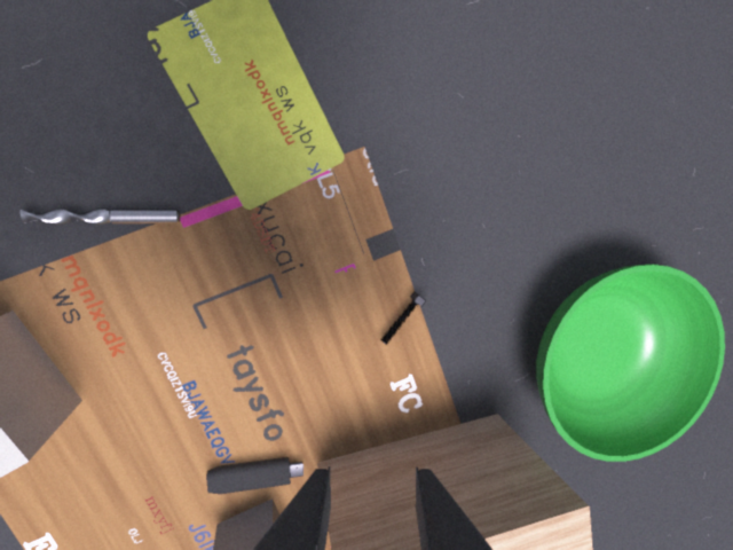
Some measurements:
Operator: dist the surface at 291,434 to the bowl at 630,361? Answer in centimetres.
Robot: It's about 20.1 cm.
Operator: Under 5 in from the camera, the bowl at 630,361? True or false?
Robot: false
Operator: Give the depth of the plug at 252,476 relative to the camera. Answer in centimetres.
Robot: Maybe 24.0 cm.
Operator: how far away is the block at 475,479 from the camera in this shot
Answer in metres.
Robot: Roughly 0.220 m.
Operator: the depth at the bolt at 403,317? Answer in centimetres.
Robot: 24.2 cm or so.
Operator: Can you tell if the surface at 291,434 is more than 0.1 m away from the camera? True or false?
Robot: true
